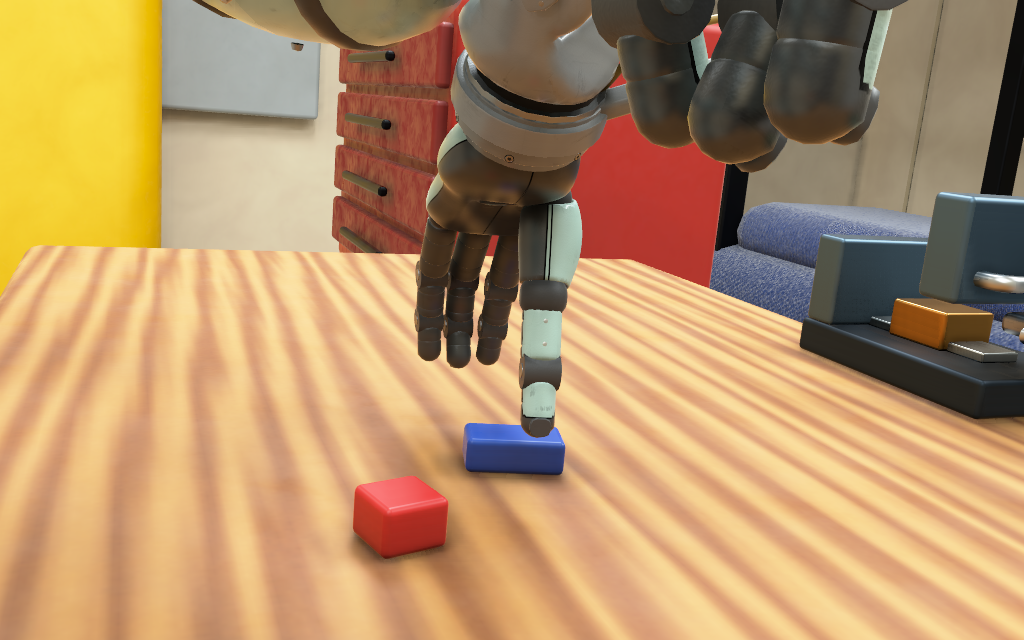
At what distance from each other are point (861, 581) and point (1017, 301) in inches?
14.66

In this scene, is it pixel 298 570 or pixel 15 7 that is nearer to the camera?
pixel 298 570

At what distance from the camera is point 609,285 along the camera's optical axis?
102.9 cm

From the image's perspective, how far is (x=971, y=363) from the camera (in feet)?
2.24

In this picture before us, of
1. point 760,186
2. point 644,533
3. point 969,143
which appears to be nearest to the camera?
point 644,533

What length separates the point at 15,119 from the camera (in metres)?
3.36

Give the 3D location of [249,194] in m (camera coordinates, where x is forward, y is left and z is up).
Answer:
(4.219, 1.171, 0.560)

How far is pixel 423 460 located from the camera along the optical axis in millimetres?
484

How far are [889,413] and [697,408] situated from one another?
0.14 metres

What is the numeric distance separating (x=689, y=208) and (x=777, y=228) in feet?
4.95

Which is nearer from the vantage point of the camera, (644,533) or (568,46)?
(568,46)

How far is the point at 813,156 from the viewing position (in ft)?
17.34

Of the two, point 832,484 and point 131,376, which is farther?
point 131,376

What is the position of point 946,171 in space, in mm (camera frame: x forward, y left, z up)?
(4828, -2219, 758)

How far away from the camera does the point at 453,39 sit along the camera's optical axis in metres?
1.60

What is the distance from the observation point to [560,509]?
43.9 cm

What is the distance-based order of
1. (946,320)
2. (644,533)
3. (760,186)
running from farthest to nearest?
(760,186) > (946,320) > (644,533)

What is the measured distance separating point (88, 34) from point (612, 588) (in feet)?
11.72

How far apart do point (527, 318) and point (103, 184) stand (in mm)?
3481

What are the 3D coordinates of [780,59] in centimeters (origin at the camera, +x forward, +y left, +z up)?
(12.0, -3.4, 3.3)

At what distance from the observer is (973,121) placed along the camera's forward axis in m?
4.67

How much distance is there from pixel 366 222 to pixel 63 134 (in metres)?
1.93

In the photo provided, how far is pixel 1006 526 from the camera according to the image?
465 mm
